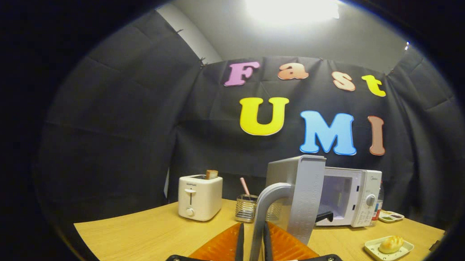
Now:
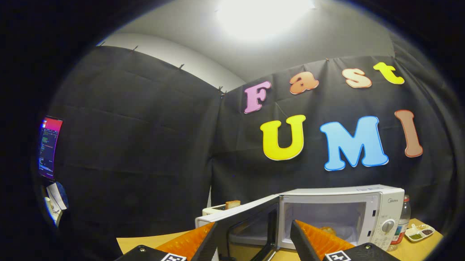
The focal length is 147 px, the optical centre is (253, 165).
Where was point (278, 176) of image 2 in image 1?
[250, 151]
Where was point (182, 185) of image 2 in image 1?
[143, 152]
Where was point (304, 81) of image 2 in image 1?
[294, 70]
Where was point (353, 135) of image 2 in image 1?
[329, 126]
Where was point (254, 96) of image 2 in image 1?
[239, 72]
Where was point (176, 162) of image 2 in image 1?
[141, 125]
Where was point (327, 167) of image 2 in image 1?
[302, 148]
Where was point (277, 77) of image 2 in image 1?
[267, 60]
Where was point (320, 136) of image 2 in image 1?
[299, 120]
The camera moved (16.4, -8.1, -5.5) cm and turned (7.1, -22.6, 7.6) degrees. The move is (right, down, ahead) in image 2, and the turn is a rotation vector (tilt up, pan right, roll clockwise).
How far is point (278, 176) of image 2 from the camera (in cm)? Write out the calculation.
In image 1: (250, 151)
Lens distortion: small
Without the rotation = (250, 151) rotated by (-7.1, 22.6, -7.6) degrees = (310, 166)
Shift in x = 310 - 278 = 32 px
Pixels from centre = 310 - 253 = 57 px
Depth = (focal length · move right - pixels from centre · move ahead) / shift = (147 · 16.4 - 57 · (-5.5)) / 32 = (2410.8 - (-313.5)) / 32 = 2724.3 / 32 = 85.1 cm
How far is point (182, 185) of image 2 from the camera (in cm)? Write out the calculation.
In image 1: (143, 152)
Lens distortion: too large to triangulate
Depth ≈ 93.3 cm
